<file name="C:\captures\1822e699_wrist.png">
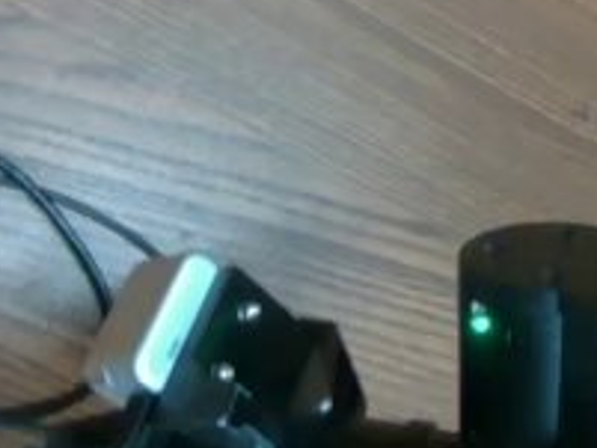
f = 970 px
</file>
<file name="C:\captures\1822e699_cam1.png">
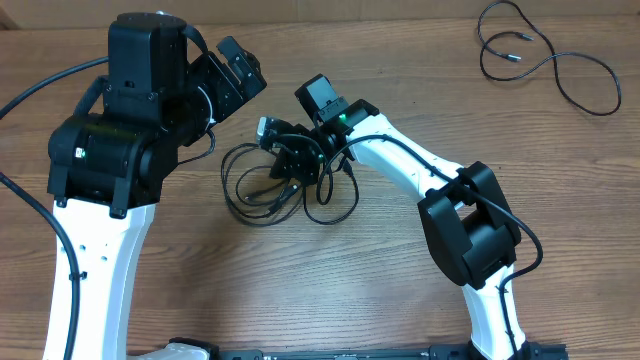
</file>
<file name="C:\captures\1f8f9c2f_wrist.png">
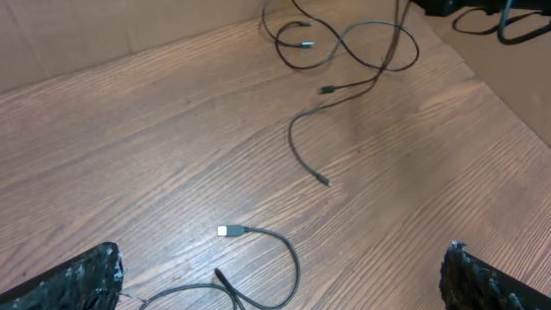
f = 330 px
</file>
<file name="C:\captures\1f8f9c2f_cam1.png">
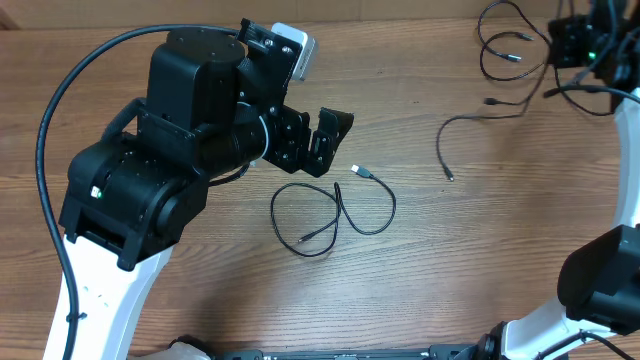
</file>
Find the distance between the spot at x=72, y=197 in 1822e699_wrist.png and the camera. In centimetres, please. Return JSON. {"value_cm": 46.3}
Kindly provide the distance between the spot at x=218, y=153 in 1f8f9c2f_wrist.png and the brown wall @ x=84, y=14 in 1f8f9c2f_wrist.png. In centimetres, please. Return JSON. {"value_cm": 30.4}
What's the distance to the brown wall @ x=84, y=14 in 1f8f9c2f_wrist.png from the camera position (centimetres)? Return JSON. {"value_cm": 52.0}
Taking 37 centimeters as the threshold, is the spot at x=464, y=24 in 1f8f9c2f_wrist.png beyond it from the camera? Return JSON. {"value": true}
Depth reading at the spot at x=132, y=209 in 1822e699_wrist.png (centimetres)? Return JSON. {"value_cm": 47.3}
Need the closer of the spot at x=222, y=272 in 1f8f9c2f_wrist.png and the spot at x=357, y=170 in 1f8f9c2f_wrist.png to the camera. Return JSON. {"value": "spot at x=222, y=272 in 1f8f9c2f_wrist.png"}
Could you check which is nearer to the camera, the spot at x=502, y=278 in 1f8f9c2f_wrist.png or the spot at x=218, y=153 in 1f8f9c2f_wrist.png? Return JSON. {"value": "spot at x=502, y=278 in 1f8f9c2f_wrist.png"}
